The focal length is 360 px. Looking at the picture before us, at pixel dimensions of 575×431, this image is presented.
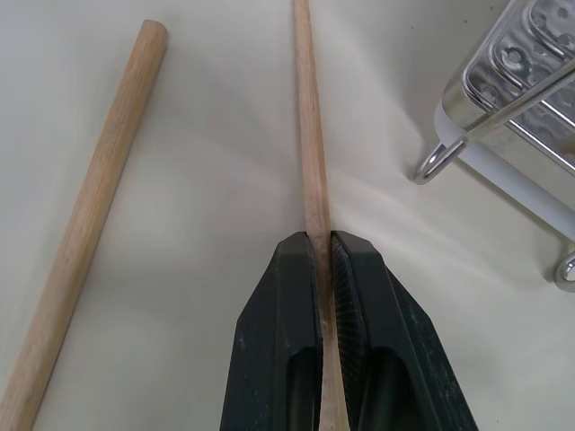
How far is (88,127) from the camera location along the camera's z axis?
3.95 inches

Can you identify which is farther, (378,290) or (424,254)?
(424,254)

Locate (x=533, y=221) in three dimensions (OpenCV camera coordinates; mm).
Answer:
(79, 1, 114)

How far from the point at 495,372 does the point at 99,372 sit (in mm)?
109

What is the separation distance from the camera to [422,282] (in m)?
0.104

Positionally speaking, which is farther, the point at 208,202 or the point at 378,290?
the point at 208,202

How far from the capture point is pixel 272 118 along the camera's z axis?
0.108 m

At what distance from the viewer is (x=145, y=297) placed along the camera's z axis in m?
0.094

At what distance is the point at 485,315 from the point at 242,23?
11.8cm

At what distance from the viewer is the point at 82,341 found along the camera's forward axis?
90 mm

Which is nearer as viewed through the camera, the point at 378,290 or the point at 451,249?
the point at 378,290

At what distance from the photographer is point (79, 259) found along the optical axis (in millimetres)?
92

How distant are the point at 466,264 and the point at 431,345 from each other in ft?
0.180

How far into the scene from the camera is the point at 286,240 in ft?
0.297

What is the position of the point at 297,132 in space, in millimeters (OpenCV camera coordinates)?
(3, -26, 108)

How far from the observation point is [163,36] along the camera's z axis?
0.108m

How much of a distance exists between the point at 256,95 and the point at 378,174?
0.044 metres

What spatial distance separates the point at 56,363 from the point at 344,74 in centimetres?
11.5

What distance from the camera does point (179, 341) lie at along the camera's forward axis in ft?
0.299

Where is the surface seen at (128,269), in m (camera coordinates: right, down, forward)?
(-0.043, 0.014, 0.095)

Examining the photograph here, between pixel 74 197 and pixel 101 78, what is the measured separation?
0.036m
